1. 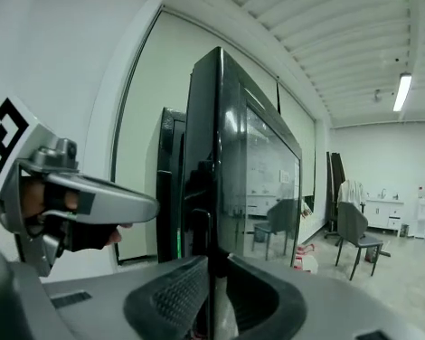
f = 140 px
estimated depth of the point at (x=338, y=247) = 1.55 m
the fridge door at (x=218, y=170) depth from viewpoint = 0.10 m
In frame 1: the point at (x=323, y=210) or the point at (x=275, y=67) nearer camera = the point at (x=275, y=67)
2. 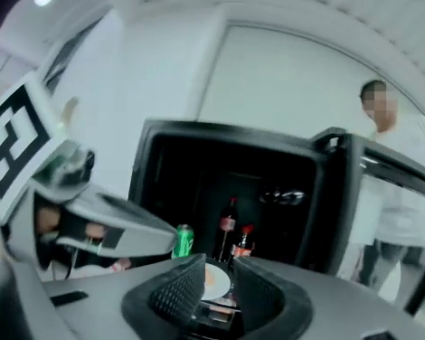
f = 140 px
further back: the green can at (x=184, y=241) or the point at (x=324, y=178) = the green can at (x=184, y=241)
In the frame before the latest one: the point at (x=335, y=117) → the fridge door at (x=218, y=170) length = 4.83 m
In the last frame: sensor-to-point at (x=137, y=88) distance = 0.91 m
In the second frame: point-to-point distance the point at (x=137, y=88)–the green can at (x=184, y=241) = 1.11 m
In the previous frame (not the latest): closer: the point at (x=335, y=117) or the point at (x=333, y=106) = the point at (x=333, y=106)
